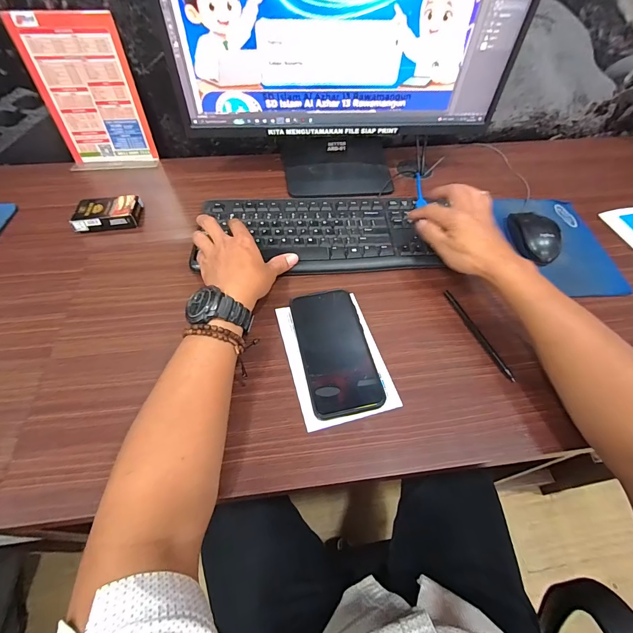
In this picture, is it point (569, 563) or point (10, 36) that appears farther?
point (569, 563)

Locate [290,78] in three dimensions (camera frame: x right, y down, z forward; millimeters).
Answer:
(-39, -351, 490)

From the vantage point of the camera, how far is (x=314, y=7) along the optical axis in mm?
430

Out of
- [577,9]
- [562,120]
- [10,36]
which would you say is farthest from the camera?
[562,120]

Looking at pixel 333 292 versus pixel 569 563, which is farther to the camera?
pixel 569 563

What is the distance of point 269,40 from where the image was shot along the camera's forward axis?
1.478 ft

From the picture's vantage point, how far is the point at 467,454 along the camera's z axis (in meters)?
0.346

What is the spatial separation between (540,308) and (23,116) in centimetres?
86.7

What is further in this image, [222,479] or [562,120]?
[562,120]

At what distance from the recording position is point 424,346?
409 millimetres

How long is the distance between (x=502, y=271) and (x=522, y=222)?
18.5 cm

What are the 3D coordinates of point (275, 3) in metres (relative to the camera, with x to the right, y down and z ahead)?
(-0.052, -0.399, 0.423)

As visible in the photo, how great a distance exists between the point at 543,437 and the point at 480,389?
7.5 centimetres

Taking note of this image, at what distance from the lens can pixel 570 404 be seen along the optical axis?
1.104ft

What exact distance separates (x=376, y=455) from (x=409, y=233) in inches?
12.74

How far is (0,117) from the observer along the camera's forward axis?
1.926ft

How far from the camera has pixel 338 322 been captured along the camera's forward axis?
1.357ft

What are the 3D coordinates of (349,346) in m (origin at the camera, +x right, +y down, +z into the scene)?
(0.039, 0.036, 0.395)

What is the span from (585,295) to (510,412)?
0.881ft

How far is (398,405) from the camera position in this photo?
1.195 ft

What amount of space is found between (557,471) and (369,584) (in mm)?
779

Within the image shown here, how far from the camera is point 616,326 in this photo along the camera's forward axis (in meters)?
0.471

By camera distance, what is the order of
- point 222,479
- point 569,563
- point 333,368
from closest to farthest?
point 222,479 < point 333,368 < point 569,563
